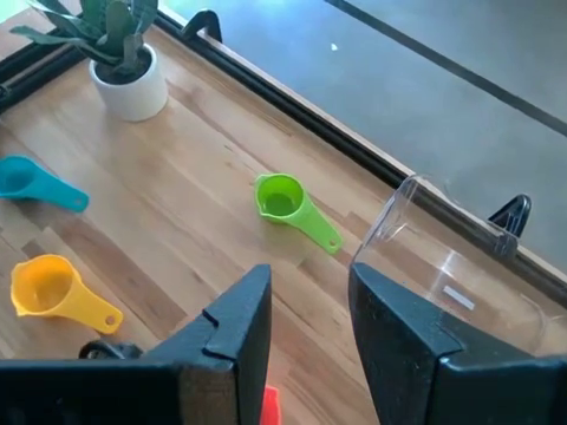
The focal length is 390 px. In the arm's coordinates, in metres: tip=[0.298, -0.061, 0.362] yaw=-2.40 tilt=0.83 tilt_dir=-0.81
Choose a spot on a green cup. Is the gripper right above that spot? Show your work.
Green cup: at (287, 207)
Going straight down, the gripper lands at: (295, 374)
Error right in the picture ≈ -0.008 m
Error up in the picture ≈ 0.216 m
Picture right, in the arm's axes = (cos(yaw), sin(yaw)) = (cos(-2.40), sin(-2.40)) = (-0.737, -0.675)
Picture up, in the arm's axes = (-sin(yaw), cos(yaw)) = (0.675, -0.737)
Move = error right × picture right + error up × picture up = -0.008 × (-0.737, -0.675) + 0.216 × (0.675, -0.737) = (0.152, -0.154) m
New position = tip + move = (0.298, -0.061) + (0.152, -0.154) = (0.450, -0.215) m
Length of the move = √(0.152² + (-0.154)²) = 0.216 m
Lined up (within 0.02 m)? 0.216 ≥ 0.02, so no
